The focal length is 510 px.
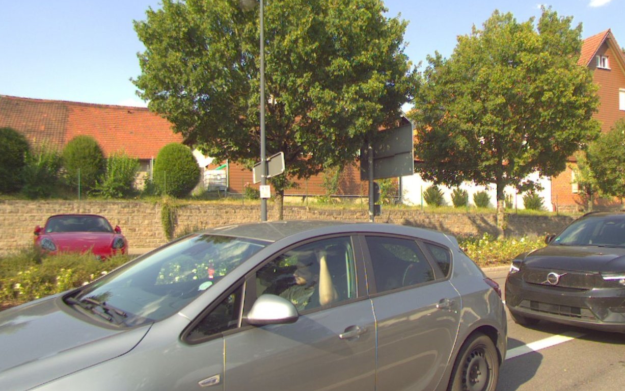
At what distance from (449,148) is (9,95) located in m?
37.3

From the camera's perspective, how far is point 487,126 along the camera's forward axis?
53.9 ft

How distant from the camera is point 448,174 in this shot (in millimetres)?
19066

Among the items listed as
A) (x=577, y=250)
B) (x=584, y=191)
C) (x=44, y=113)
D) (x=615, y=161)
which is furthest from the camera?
(x=44, y=113)

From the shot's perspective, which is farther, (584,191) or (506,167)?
(584,191)

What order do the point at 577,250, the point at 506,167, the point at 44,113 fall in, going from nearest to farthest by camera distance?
the point at 577,250, the point at 506,167, the point at 44,113

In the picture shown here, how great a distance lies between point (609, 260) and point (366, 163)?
34.1 feet

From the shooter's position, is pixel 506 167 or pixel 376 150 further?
pixel 506 167

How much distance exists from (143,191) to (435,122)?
43.4 feet

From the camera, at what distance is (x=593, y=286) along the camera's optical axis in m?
5.60

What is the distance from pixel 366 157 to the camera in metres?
15.8

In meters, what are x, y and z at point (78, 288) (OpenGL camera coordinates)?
(-1.59, -0.61, -3.49)

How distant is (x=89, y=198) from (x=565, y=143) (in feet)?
61.7

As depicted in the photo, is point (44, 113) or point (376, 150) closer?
point (376, 150)

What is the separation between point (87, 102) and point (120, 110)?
2.73 metres

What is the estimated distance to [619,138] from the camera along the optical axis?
79.9ft

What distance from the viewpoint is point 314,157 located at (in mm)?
14750

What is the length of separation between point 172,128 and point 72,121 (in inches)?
1177

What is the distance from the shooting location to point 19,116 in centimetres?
3866

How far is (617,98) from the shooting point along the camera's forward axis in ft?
119

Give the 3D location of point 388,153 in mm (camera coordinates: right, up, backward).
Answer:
(2268, 1181, -14876)

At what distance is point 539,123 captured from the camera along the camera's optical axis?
17.8 meters

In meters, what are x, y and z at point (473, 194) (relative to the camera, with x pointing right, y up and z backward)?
(10.27, 0.02, -31.85)
